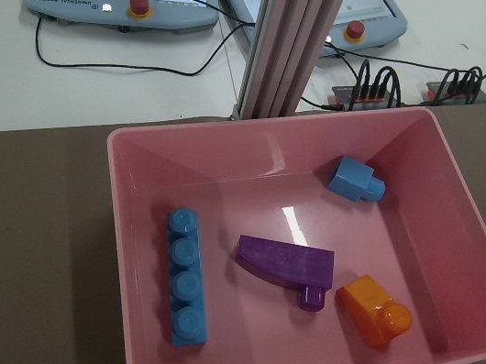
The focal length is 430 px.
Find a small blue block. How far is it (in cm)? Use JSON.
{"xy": [185, 277], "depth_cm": 38.5}
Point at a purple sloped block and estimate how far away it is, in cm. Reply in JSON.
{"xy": [292, 266], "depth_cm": 41.3}
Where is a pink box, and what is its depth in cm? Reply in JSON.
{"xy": [255, 178], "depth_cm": 48.7}
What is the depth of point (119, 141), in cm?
37.4
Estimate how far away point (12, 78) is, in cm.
62.1
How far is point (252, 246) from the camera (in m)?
0.415
